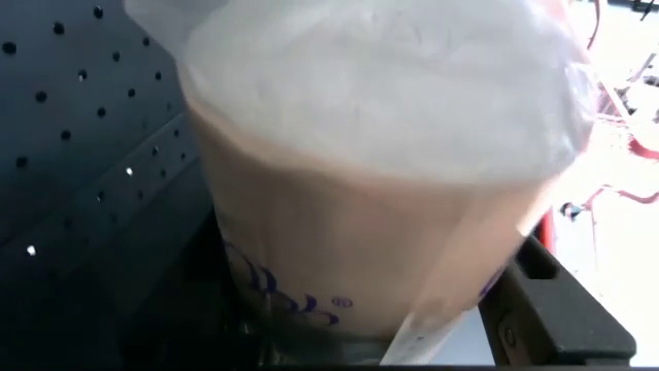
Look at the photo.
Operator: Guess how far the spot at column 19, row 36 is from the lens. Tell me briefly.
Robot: About 16.5 centimeters.
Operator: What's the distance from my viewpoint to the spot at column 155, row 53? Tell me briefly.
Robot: 24.3 centimeters from the camera.
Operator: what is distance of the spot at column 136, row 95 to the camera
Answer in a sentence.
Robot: It's roughly 23.8 centimeters from the lens.
